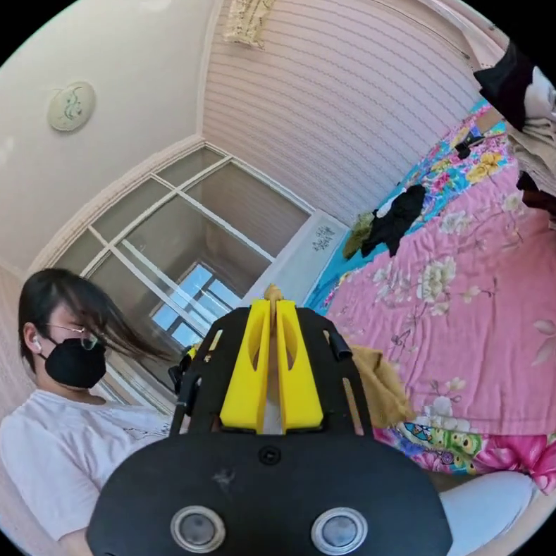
Question: which one closer to camera, the spot at [363, 166] or the spot at [206, 225]?
Answer: The spot at [363, 166]

Question: The spot at [359, 173] or the spot at [229, 407]: which one is nearer the camera?
Answer: The spot at [229, 407]

Question: Can you tell how far the spot at [122, 196] is from the camera?
Answer: 172 cm

Question: Under 80 cm from the camera, the spot at [170, 134]?
Answer: Nope

Question: From the camera, how far is the spot at [344, 233]?
Answer: 208 cm

Question: Report the point-to-point distance between the spot at [344, 233] and the spot at [122, 196].
Answer: 249 cm

